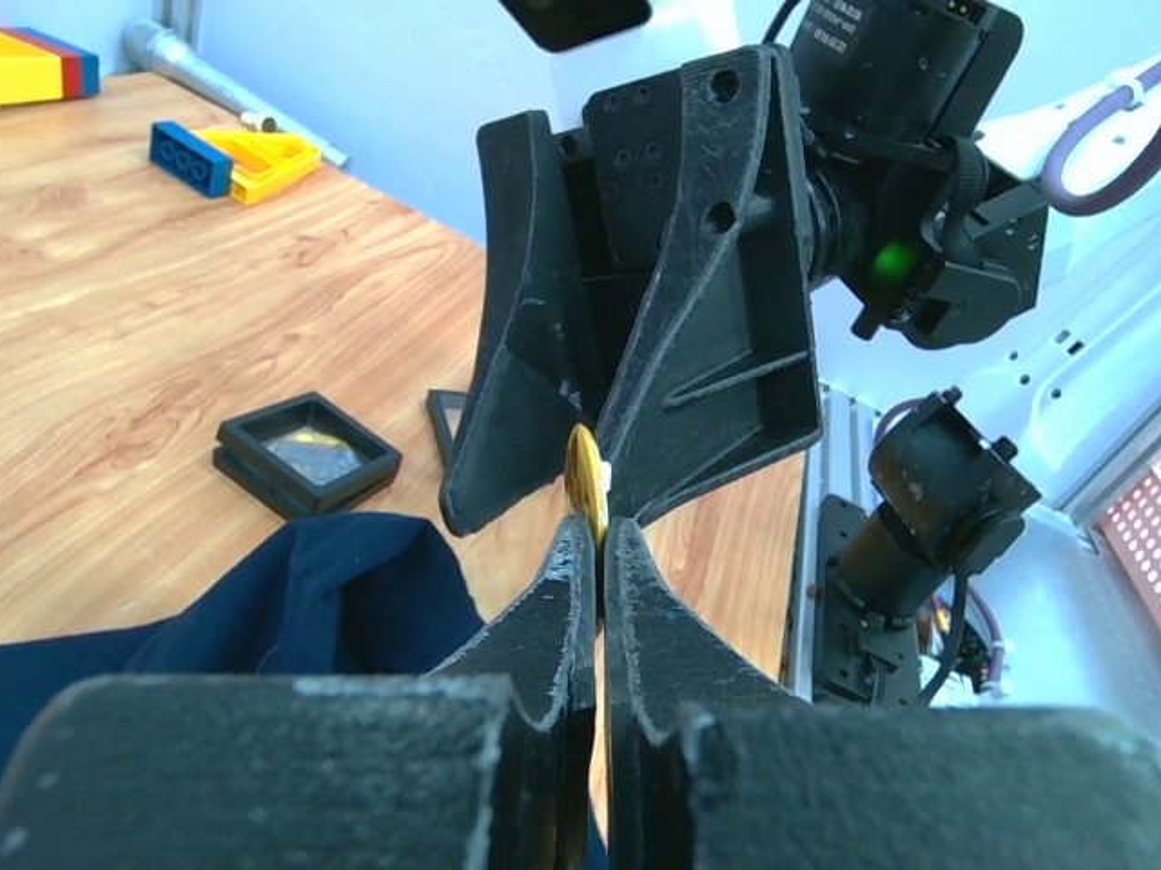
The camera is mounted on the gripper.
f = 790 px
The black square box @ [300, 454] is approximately 7.4 cm in width.
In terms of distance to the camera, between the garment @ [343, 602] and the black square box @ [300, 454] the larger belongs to the black square box.
